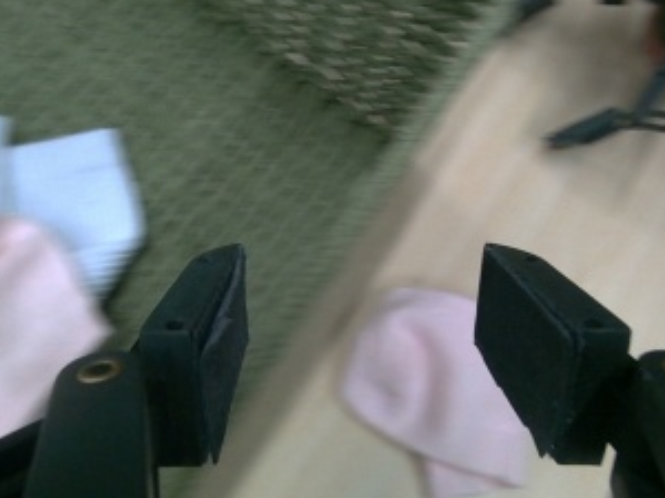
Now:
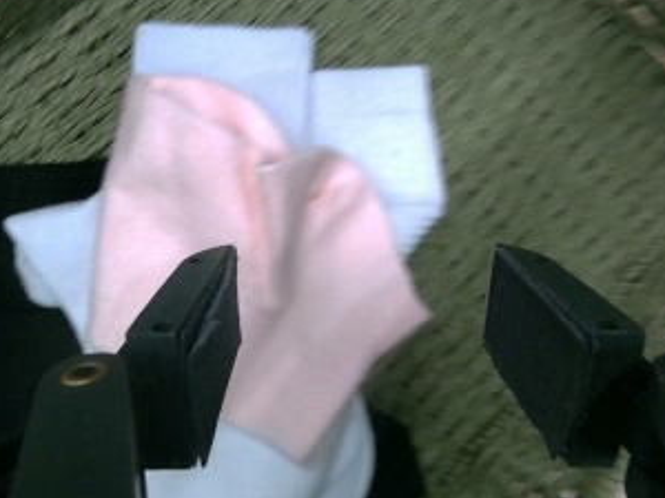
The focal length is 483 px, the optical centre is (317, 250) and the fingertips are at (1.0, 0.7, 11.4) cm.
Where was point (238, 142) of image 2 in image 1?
out of view
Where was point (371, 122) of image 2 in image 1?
[67, 182]
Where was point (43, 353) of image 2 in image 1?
out of view
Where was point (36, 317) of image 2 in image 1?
out of view
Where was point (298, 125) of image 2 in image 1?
out of view
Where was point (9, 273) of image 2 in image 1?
out of view
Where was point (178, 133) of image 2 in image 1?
out of view
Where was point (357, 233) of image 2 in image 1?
[41, 276]
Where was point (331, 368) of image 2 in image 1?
[19, 391]
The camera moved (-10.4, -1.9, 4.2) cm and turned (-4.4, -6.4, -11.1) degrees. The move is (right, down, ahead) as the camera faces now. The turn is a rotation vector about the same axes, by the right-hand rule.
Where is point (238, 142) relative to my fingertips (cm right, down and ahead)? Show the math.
In image 1: out of view, so can't triangulate
Estimated depth ≈ 14.4 cm
Right of the camera = (x − centre x) × depth ÷ focal length = (238 − 317) × 14.4 ÷ 483 = -2.4 cm
Down from the camera = (y − centre y) × depth ÷ focal length = (142 − 250) × 14.4 ÷ 483 = -3.2 cm
Offset = (right, down, depth) − fingertips = (-2.4, -3.2, 14.4) − (1.0, 0.7, 11.4) = (-3.4, -3.9, 3.0) cm
If I closed now, would that point be between the fingertips? no
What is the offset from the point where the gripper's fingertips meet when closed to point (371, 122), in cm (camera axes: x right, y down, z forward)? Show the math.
In image 1: (67, 182)
Lens distortion: small
Without the rotation = (67, 182) rotated by (4.4, 6.4, 11.1) degrees = (148, 107)
Shift in x = 148 − 371 = -223 px
Pixels from centre = 148 − 317 = -169 px
Depth = (focal length × move right − pixels from centre × move ahead) ÷ shift = (483 × (-10.4) − (-169) × 4.2) ÷ (-223) = (-5023.2 − (-709.8)) ÷ (-223) = -4313.4 ÷ (-223) = 19.3 cm
Right of the camera = (x − centre x) × depth ÷ focal length = (371 − 317) × 19.3 ÷ 483 = 2.2 cm
Down from the camera = (y − centre y) × depth ÷ focal length = (122 − 250) × 19.3 ÷ 483 = -5.1 cm
Offset = (right, down, depth) − fingertips = (2.2, -5.1, 19.3) − (1.0, 0.7, 11.4) = (1.2, -5.8, 7.9) cm
If I closed now, would that point be between the fingertips? no
